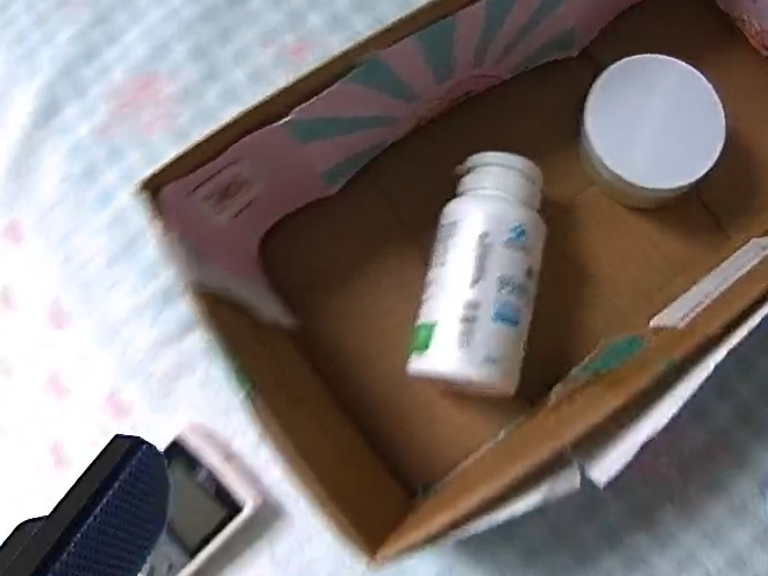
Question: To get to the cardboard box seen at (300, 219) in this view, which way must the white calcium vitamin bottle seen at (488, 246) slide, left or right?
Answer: Left

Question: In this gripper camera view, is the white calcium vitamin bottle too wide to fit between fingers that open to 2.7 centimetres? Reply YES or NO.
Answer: YES

